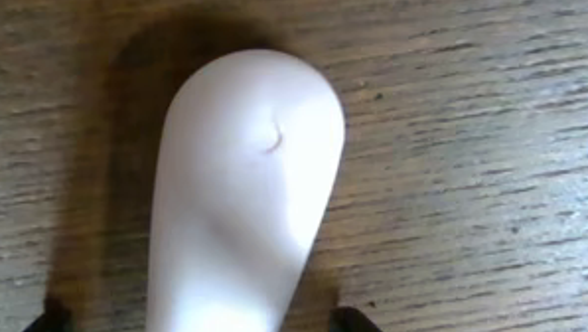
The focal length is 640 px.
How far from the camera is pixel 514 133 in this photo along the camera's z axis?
90 millimetres

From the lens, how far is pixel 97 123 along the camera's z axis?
0.08m

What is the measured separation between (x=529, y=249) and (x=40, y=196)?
2.79 inches

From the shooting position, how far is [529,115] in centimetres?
8.9

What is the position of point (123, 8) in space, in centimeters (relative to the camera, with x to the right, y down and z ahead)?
(-2.0, -1.8, 7.2)

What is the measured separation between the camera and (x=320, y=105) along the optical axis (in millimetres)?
77

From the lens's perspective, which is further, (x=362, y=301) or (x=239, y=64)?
(x=362, y=301)

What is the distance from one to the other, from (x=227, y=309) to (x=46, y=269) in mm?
27

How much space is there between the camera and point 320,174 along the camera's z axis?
81 mm

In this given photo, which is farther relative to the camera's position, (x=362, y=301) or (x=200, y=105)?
(x=362, y=301)

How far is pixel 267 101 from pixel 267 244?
0.063ft

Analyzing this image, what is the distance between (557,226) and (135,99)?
63 millimetres

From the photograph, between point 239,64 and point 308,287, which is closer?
point 239,64

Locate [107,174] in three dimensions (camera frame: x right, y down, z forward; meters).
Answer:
(-0.025, 0.001, 0.083)

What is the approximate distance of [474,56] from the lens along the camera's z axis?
83mm

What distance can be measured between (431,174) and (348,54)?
0.072 feet

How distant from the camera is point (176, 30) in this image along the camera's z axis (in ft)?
0.25

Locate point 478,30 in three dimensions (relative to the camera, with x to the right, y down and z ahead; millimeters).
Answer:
(22, -17, 82)

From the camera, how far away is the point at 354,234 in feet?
0.31

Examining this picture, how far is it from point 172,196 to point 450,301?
0.159ft

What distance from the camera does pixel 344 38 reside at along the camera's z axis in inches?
3.12
